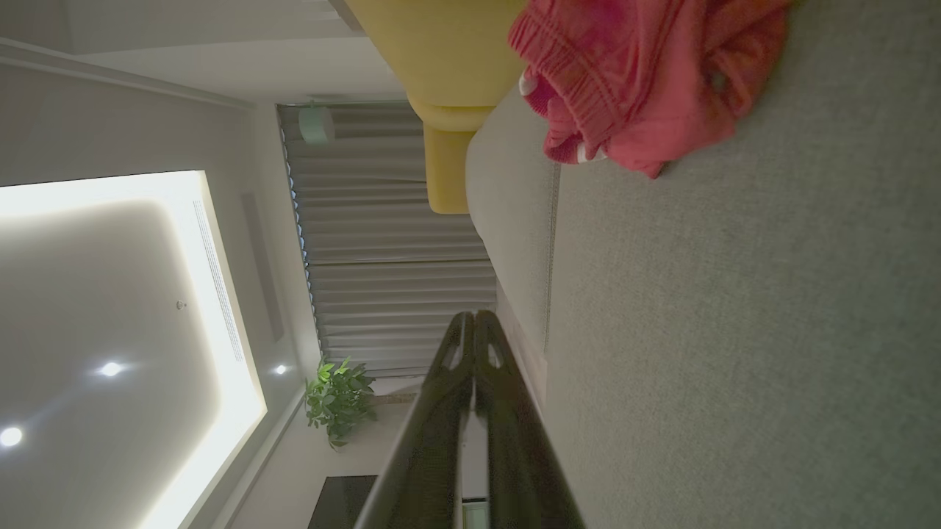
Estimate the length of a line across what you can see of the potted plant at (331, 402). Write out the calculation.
Real span ≈ 63.1 cm
Edge pixels: (305, 405), (373, 398)
Span in pixels = √((373 − 305)² + (405 − 398)²) = 68 px
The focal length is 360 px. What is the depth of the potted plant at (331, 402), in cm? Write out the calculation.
Depth = focal length × real span / span in pixels = 360 × 63.1 / 68 = 334.1 cm
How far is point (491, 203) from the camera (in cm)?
104.0
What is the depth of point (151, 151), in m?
2.211
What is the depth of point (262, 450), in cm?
321.4
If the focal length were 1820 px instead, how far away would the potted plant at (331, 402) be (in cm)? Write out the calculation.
Depth = focal length × real span / span in pixels = 1820 × 63.1 / 68 = 1688.9 cm
